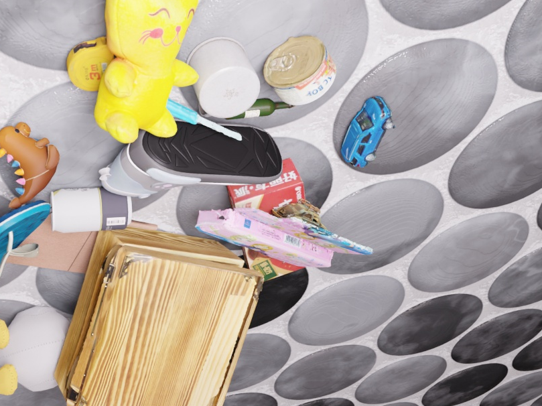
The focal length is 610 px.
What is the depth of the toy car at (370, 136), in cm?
93.1
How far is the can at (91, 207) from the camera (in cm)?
90.6
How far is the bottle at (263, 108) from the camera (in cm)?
86.7
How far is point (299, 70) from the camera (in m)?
0.776
